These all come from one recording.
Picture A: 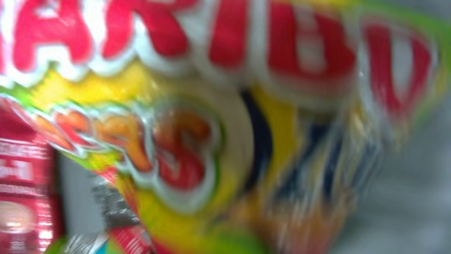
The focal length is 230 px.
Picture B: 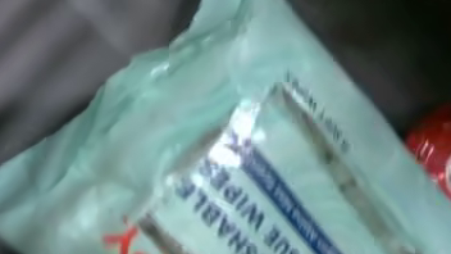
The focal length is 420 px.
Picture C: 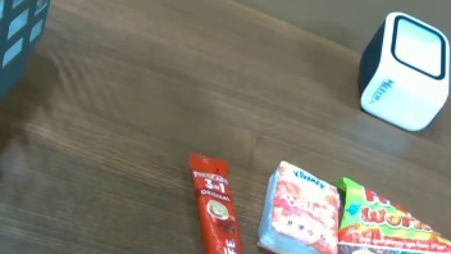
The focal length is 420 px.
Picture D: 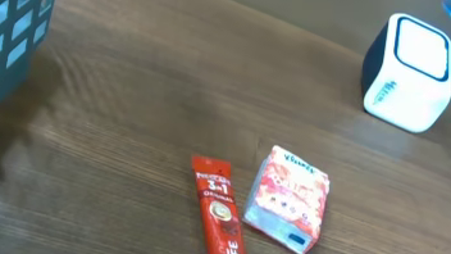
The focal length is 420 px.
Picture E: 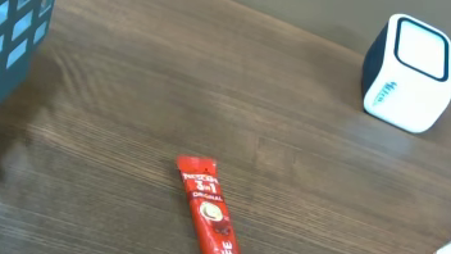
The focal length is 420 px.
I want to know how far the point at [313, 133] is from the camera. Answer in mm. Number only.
434
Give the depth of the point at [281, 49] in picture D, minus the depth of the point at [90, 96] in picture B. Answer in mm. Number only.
448
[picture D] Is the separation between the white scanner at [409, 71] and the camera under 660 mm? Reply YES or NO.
YES
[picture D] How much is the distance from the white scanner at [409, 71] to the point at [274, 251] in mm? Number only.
292
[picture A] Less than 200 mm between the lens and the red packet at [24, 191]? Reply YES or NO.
YES
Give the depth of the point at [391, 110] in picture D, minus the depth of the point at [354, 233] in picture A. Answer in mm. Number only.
402
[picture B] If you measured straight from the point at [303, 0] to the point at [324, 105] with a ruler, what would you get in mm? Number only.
32
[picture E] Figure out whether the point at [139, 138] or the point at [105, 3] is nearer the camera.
point at [139, 138]
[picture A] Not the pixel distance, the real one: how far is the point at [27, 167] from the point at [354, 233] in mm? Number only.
137
